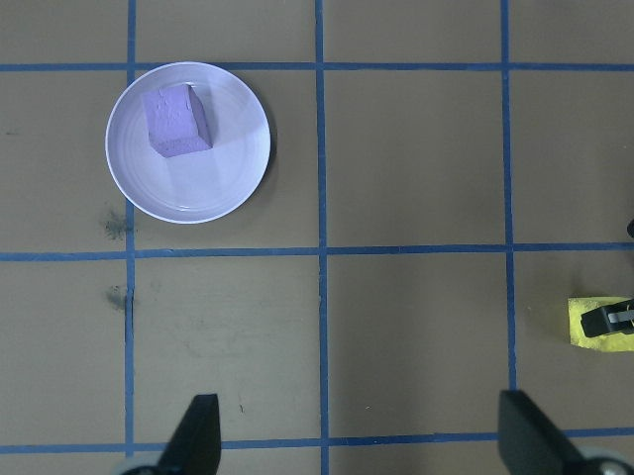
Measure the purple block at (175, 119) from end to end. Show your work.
True span ≈ 7.8 cm
Edges: (169, 87), (182, 153)
Span in the image = √((182 − 169)² + (153 − 87)²) = 67 px
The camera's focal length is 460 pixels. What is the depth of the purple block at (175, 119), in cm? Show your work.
Depth = focal length × true span ÷ span in the image = 460 × 7.8 ÷ 67 = 53.6 cm
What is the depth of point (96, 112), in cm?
58.1
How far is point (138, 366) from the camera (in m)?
0.568
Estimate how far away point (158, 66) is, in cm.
58.7
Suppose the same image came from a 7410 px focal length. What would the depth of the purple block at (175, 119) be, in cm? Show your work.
Depth = focal length × true span ÷ span in the image = 7410 × 7.8 ÷ 67 = 862.7 cm
